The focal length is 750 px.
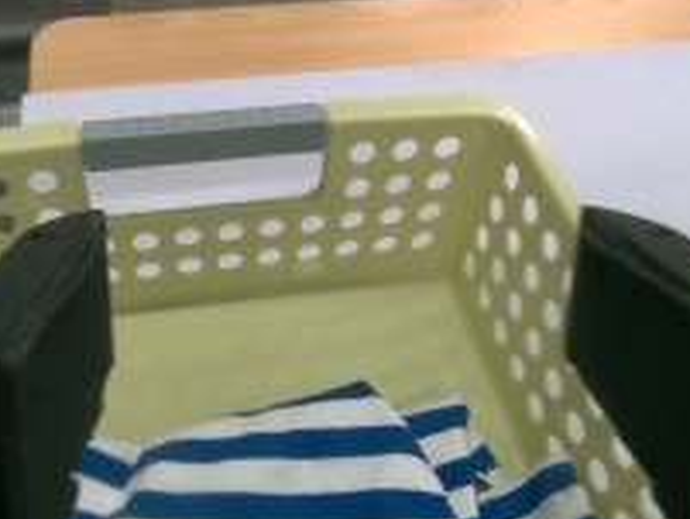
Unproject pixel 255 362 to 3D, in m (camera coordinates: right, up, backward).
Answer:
(-0.033, -0.038, -0.275)

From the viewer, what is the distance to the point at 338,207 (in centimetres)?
26.9

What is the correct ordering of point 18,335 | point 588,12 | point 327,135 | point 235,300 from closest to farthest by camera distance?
point 18,335, point 327,135, point 235,300, point 588,12

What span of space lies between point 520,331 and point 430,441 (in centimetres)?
4.9

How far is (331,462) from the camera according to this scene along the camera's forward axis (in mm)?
223

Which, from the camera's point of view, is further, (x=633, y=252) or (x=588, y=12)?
(x=588, y=12)

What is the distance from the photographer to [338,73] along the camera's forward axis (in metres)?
0.39

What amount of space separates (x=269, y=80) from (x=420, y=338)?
6.49 inches

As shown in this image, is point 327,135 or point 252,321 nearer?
point 327,135

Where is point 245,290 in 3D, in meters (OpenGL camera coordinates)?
(-0.039, -0.012, -0.288)

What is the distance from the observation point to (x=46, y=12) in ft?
4.33

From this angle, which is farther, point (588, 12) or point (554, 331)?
point (588, 12)

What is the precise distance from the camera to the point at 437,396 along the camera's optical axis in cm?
27.6

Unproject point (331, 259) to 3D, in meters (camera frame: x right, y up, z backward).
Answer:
(-0.006, 0.000, -0.288)

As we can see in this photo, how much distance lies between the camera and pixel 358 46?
44.2 cm

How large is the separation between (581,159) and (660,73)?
0.311 feet

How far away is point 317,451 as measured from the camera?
22.4 centimetres

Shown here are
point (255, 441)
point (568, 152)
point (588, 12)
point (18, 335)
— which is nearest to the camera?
point (18, 335)

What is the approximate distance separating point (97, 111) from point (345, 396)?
0.20 meters

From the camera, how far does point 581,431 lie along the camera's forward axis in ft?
0.77

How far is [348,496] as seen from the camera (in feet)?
0.72

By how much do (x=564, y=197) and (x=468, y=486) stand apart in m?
0.09

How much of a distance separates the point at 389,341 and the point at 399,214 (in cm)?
4.8
